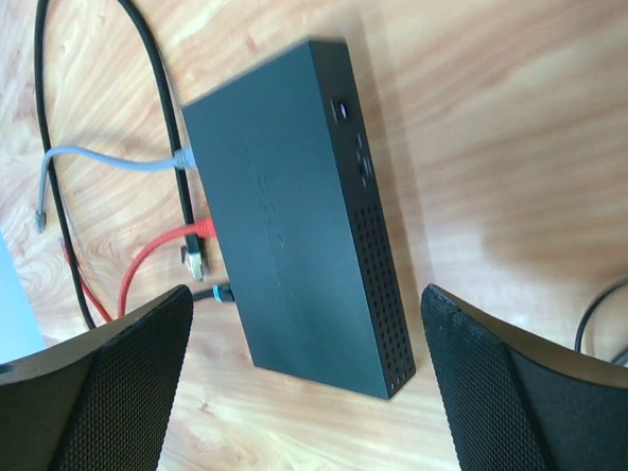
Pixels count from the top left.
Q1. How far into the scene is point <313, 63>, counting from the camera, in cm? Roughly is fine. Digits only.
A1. 16

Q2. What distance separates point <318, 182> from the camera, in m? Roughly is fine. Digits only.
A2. 0.18

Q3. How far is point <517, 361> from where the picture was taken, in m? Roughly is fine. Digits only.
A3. 0.08

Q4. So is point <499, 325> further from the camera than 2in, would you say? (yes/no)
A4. yes

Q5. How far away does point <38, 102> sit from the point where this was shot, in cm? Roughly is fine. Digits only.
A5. 43

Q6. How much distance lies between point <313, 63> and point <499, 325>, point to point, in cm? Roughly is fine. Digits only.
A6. 12

